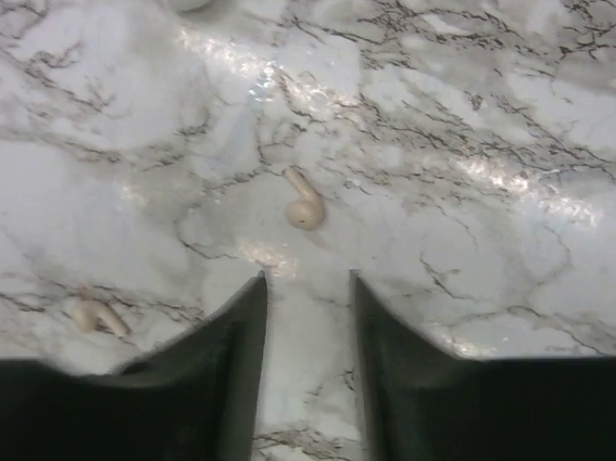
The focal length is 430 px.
- How far away from the viewer does the spot at pixel (434, 55) sit (cm)? A rough figure will do. Format: JSON
- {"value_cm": 19}
- From the camera's viewpoint, is the spot at pixel (19, 261) closer in than the spot at pixel (267, 16)? Format: JSON
- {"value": false}
- More than 35 centimetres between the camera and the spot at pixel (51, 154)? Format: JSON
- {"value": false}
- how far between the spot at pixel (107, 316) and the spot at pixel (434, 55)
Give it in cm. A rough figure will do. Format: JSON
- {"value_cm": 22}
- Looking at this photo, is the spot at pixel (449, 333) or the spot at pixel (7, 217) farther from where the picture was taken? Format: JSON
- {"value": "spot at pixel (7, 217)"}
- From where this photo was taken, how far away is the spot at pixel (107, 316) (cm)? A rough figure will do. Format: JSON
- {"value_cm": 24}
